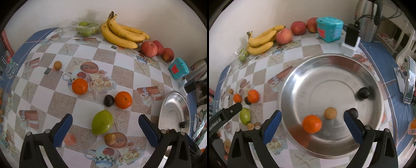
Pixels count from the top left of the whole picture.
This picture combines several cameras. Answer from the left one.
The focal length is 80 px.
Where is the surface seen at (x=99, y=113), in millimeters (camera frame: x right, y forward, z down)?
(-10, 145, 43)

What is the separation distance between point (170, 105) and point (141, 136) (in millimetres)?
162

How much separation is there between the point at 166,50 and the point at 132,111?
1.184 feet

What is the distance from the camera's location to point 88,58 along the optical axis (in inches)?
8.96

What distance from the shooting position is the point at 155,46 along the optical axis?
235 mm

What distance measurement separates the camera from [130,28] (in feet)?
0.805

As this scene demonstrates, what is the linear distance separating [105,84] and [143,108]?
0.399 feet

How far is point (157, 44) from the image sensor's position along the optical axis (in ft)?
0.863

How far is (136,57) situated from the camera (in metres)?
0.261

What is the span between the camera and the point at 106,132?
15.9 cm

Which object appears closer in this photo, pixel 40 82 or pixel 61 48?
pixel 40 82

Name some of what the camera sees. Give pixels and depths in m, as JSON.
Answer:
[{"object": "green fruit", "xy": [102, 122], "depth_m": 0.137}, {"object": "desk", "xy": [124, 67], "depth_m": 0.232}]

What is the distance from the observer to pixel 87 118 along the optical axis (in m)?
0.166

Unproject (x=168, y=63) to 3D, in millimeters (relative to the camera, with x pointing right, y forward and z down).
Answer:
(344, 308, -147)

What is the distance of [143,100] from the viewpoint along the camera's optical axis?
0.201m

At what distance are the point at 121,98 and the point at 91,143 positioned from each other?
0.118 m

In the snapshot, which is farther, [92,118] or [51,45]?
[51,45]

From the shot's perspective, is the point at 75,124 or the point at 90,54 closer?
the point at 75,124
